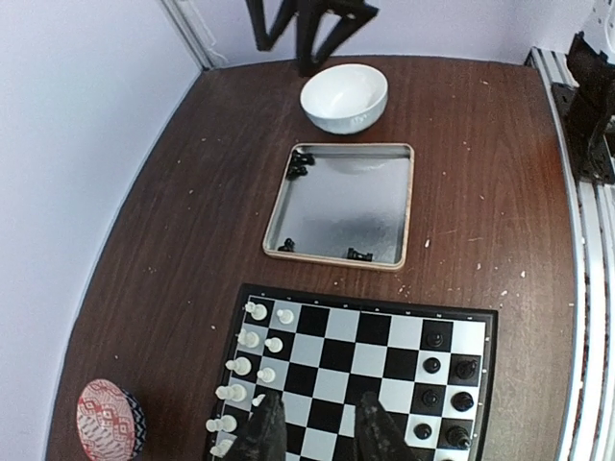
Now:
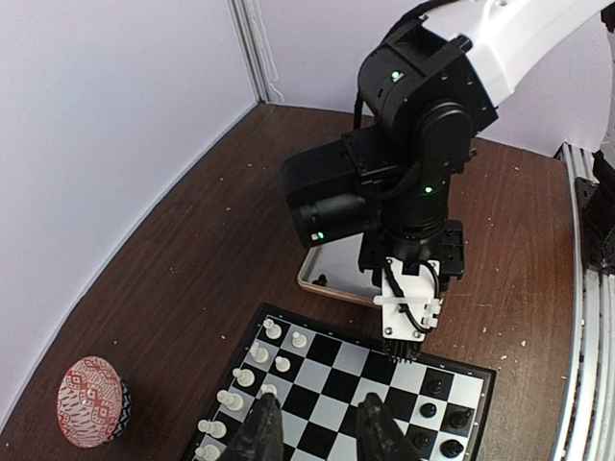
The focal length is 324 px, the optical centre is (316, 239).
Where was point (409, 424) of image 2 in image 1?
[415, 382]
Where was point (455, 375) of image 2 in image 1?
[454, 322]
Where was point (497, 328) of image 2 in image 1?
[492, 262]
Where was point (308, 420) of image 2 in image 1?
[312, 396]
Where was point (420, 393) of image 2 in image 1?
[420, 348]
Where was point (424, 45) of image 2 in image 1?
moved
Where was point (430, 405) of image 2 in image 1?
[432, 360]
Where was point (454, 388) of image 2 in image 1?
[455, 337]
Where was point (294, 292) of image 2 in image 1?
[272, 265]
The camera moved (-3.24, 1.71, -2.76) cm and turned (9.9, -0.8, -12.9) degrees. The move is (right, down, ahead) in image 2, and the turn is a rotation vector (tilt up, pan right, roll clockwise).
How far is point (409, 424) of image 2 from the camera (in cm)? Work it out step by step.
In image 1: (415, 382)
Lens distortion: too large to triangulate
Depth by eye ~ 27.5 cm
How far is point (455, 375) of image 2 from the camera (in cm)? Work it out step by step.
In image 1: (454, 322)
Lens distortion: too large to triangulate
Depth by eye ~ 29.8 cm
